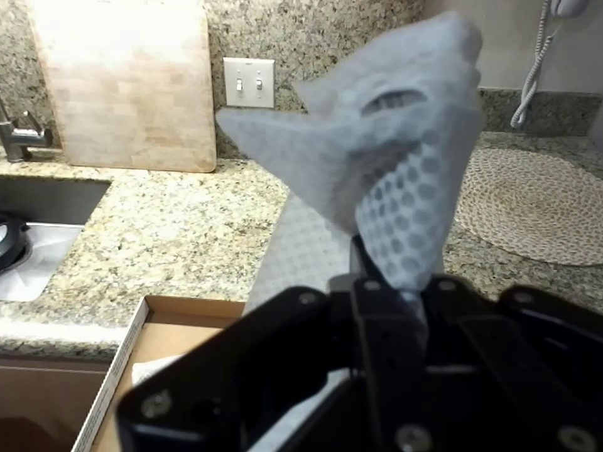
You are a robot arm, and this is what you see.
Q: How far does the camera sit from the surface at (22, 193)?
a. 58.4 cm
b. 119.0 cm
A: b
Q: What's the depth to the surface at (581, 204)?
a. 173.3 cm
b. 89.8 cm
A: b
Q: What's the distance from my viewpoint to the surface at (27, 184)?
a. 117.3 cm
b. 217.9 cm
A: a
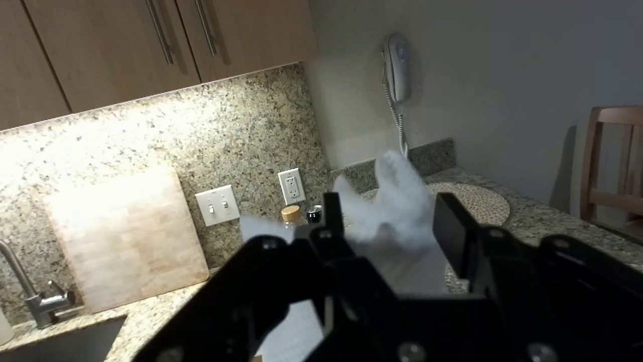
Q: How far does the camera sit from the surface at (345, 147)?
a. 258.4 cm
b. 124.6 cm
A: b
Q: What's the depth to the surface at (163, 212)?
a. 114.2 cm
b. 48.3 cm
c. 31.4 cm
d. 74.3 cm
A: a
Q: What's the distance from my viewpoint to the surface at (416, 103)?
a. 124.0 cm
b. 62.1 cm
A: a
